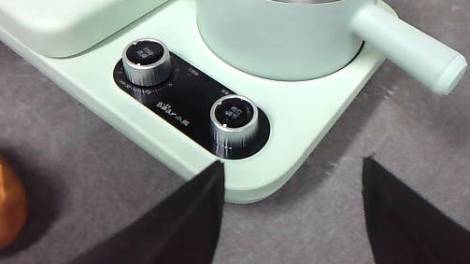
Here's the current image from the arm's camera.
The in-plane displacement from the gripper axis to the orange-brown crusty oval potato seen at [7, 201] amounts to 0.180 meters left and 0.101 meters down.
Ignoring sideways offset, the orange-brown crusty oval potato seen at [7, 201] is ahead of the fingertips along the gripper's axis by 0.115 meters.
